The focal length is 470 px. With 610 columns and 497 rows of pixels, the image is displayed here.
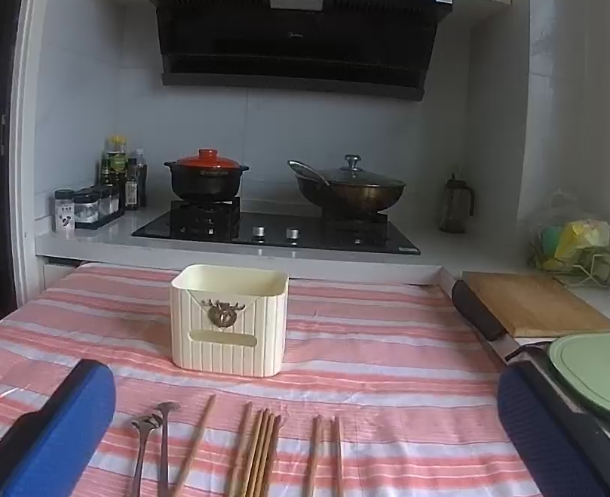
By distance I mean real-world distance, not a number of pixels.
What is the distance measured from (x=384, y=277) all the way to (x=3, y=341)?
2.692ft

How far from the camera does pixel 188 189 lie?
129.3 centimetres

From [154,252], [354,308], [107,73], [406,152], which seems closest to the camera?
[354,308]

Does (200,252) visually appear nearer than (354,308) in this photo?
No

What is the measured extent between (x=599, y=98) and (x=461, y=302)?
68.1cm

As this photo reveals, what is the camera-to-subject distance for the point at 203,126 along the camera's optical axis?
5.158ft

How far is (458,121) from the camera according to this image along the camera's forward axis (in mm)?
1569

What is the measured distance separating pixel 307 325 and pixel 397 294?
0.28 metres

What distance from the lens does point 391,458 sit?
18.92 inches

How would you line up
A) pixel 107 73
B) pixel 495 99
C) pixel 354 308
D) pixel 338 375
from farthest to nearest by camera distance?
pixel 107 73 → pixel 495 99 → pixel 354 308 → pixel 338 375

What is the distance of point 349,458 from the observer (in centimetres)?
48.1

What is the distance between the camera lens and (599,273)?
3.149 ft

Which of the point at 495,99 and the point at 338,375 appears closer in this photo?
the point at 338,375

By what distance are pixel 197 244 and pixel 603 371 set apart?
92.2cm

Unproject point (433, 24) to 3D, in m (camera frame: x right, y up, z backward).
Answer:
(0.401, 0.691, -1.283)

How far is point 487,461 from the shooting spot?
46.5 cm

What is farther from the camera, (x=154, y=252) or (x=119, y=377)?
(x=154, y=252)

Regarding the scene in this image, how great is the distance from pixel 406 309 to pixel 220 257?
17.26 inches

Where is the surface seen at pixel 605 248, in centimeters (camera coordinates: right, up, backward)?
(70.2, -0.8, -92.2)

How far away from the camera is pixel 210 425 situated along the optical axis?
0.52m

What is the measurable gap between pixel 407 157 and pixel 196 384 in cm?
122.6

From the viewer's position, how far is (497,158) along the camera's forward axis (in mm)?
1282

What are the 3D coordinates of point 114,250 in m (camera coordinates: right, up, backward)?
(-0.464, -0.008, -1.063)
